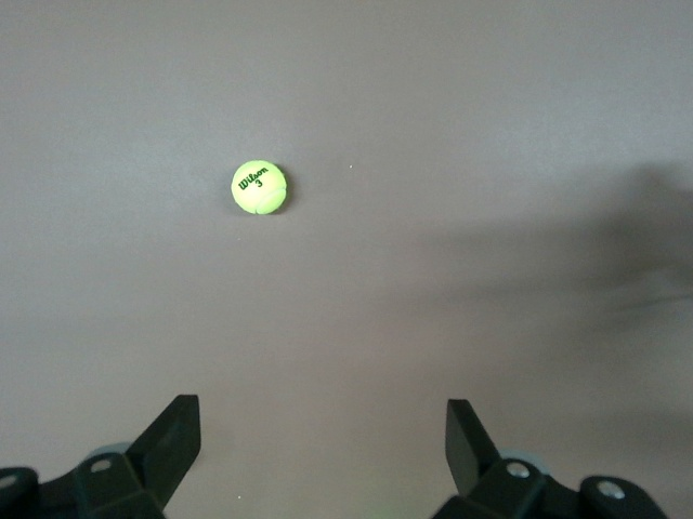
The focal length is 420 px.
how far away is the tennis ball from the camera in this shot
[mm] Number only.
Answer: 516
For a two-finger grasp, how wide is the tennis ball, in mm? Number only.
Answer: 68
